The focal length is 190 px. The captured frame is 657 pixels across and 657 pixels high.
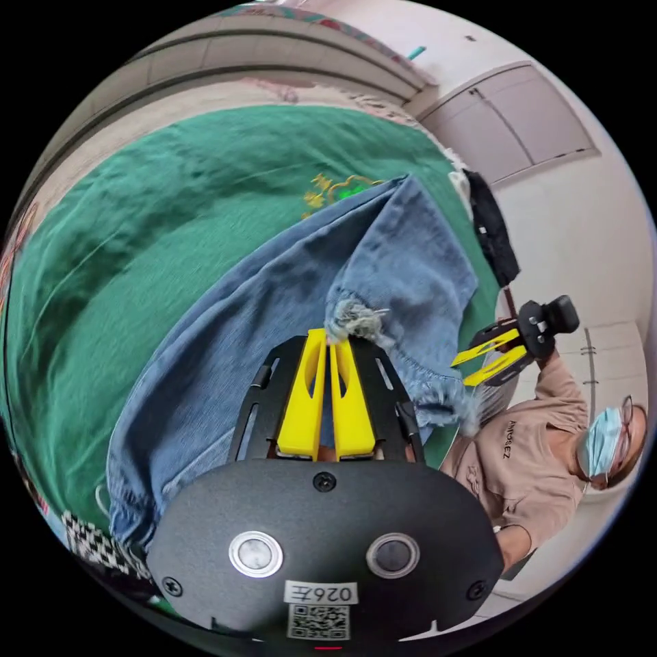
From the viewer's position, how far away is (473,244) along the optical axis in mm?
645

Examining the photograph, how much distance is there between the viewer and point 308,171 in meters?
0.297

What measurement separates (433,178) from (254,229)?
781 millimetres

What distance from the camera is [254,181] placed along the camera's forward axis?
0.816 feet

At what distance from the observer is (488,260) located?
0.734 m

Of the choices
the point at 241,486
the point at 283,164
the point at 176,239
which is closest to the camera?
the point at 241,486

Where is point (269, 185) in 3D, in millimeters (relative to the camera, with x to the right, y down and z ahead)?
(-103, -255, 263)

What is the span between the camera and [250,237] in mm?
245

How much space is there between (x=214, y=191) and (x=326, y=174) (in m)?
0.226

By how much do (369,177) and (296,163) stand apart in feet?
0.637

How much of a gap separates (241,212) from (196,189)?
89mm

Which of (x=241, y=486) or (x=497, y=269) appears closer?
(x=241, y=486)

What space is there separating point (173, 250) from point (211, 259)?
6.1 cm

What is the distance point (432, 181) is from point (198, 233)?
81.8 centimetres

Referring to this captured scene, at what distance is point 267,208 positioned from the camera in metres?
0.262

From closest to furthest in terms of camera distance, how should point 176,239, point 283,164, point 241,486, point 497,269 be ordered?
1. point 241,486
2. point 176,239
3. point 283,164
4. point 497,269

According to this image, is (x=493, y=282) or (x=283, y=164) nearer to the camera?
(x=283, y=164)

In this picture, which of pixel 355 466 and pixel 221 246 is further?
pixel 221 246

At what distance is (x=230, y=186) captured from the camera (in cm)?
23.0

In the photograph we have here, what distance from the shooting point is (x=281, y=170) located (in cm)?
26.9

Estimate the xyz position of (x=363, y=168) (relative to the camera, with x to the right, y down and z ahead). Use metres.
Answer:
(0.085, -0.416, 0.373)

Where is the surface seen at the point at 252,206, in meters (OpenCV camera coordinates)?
(-0.123, -0.203, 0.251)

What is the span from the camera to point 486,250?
71.2 cm
